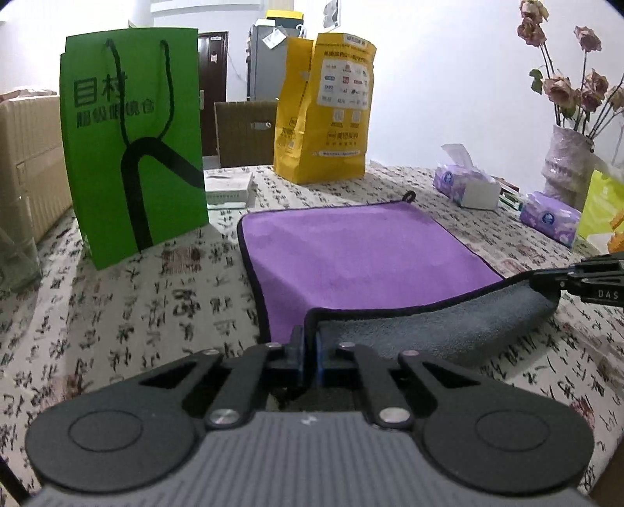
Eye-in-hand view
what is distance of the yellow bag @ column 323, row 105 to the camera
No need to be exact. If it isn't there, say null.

Around 0.48 metres.

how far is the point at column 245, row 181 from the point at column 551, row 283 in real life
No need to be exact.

Around 0.48 metres.

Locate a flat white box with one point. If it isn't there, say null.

column 228, row 189

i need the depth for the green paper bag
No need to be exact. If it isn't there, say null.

Around 0.26 metres.

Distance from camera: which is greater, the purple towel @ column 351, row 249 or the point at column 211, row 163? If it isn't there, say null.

The point at column 211, row 163.

